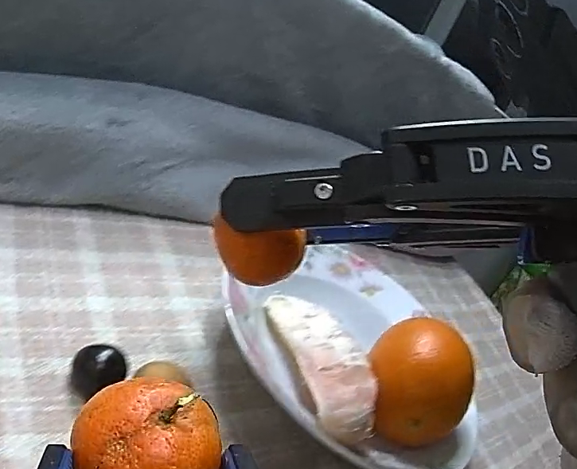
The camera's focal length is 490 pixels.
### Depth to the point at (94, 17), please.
About 28.1 centimetres

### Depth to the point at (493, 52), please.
About 19.8 centimetres

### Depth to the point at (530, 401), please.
About 41.7 centimetres

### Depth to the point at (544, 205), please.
About 10.8 centimetres

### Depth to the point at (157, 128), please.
About 31.2 centimetres

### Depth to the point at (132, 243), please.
About 29.4 centimetres

